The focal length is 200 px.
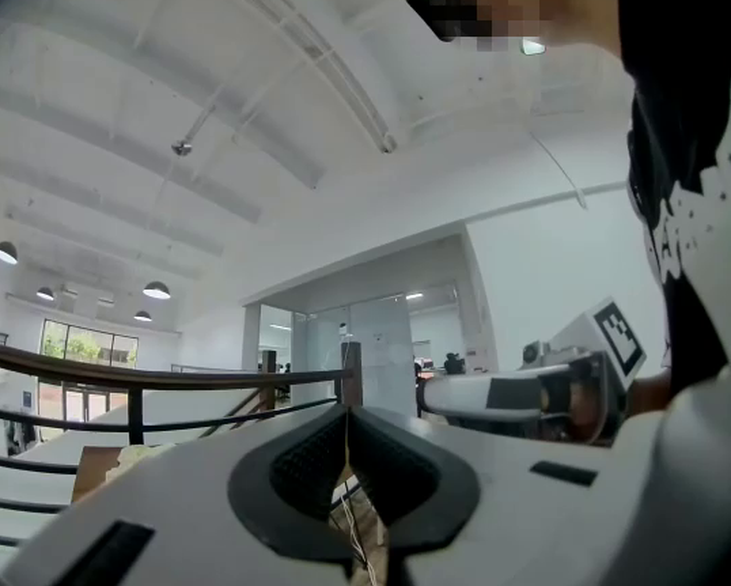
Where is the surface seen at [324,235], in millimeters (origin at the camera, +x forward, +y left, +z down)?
(2535, 518, -733)

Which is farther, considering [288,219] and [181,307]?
[181,307]

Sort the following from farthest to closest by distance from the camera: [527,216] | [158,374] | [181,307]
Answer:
[181,307]
[527,216]
[158,374]

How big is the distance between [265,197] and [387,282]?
9.271ft

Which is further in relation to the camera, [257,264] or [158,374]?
[257,264]

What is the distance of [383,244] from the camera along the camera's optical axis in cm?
205.8

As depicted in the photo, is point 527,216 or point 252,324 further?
point 252,324

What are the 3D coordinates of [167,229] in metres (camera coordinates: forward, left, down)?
(3.103, 4.080, -1.428)

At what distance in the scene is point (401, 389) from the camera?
141.39 inches

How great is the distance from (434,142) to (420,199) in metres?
0.87

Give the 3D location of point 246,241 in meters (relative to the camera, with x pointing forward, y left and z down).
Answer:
(3.693, 2.374, -1.078)

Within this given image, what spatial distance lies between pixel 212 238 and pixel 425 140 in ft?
14.98

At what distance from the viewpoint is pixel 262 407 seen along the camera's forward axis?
2.38 metres

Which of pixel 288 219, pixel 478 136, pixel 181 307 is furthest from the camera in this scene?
pixel 181 307

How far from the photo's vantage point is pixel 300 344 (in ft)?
15.88

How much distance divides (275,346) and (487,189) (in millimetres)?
4979

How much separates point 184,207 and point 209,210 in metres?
0.52

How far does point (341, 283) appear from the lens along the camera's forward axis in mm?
4653

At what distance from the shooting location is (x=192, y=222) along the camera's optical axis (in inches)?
128.62

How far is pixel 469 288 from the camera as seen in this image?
3487 millimetres

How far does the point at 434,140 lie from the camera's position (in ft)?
6.91

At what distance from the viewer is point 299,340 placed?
485.7 centimetres

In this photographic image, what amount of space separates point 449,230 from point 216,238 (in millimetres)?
4644
